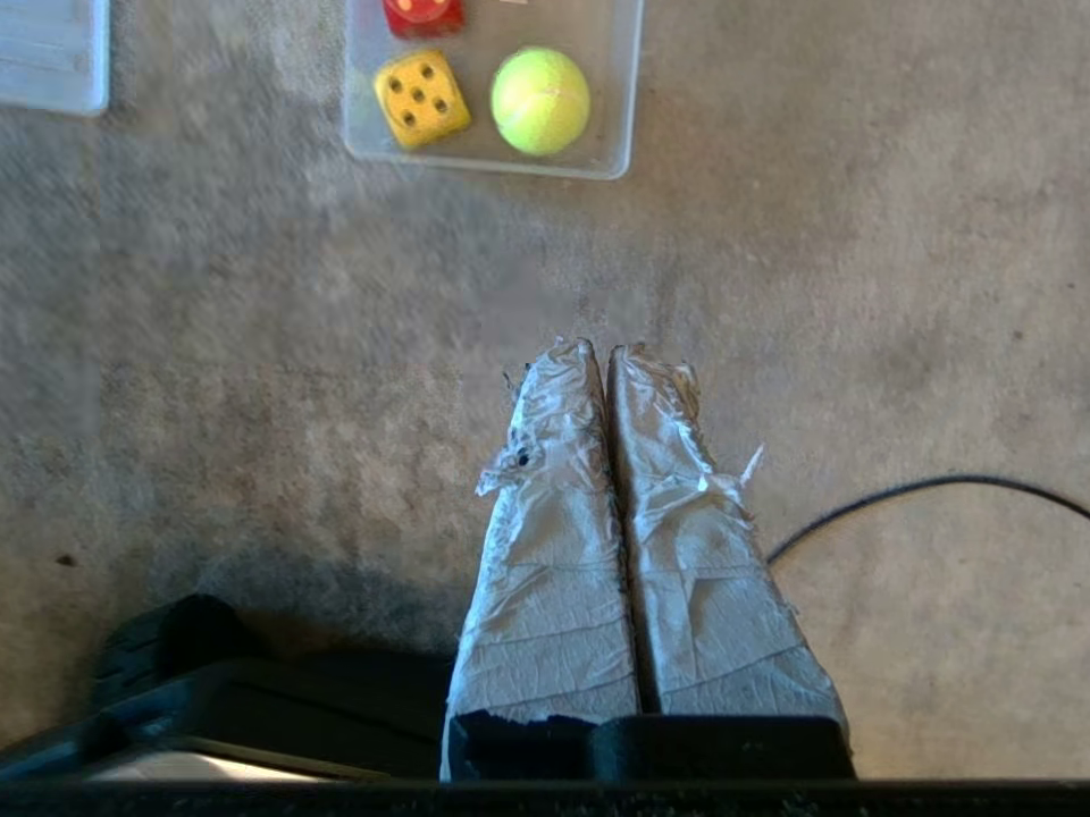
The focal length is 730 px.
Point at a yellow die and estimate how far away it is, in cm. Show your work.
Location: (422, 103)
Edges: (403, 57), (438, 140)
Size in the image = √((438 - 403)² + (140 - 57)²) = 90 px
True size ≈ 5.6 cm
Distance = focal length × true size / size in the image = 730 × 5.6 / 90 = 45.4 cm
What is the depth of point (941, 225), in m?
0.56
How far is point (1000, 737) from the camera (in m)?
0.69
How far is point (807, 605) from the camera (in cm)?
63.9
